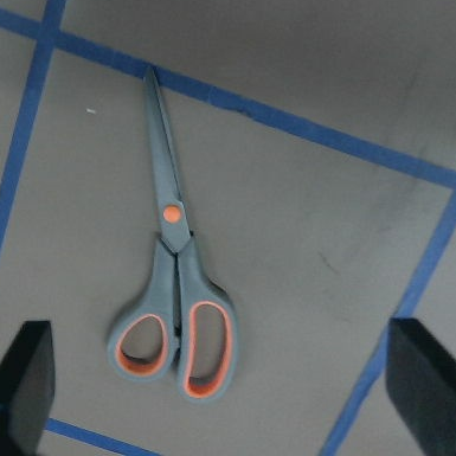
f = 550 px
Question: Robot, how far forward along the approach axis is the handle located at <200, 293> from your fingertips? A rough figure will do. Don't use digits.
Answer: One hundred forty-nine millimetres

